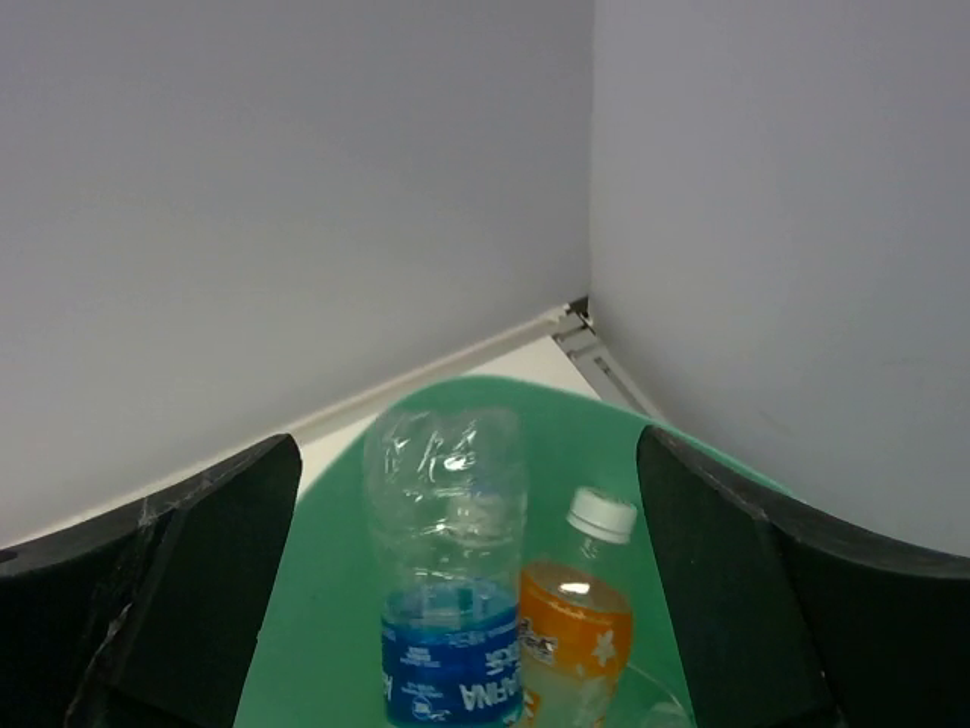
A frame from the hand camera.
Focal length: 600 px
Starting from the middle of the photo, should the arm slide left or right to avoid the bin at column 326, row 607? Right.
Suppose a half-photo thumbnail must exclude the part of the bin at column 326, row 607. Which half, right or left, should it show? Right.
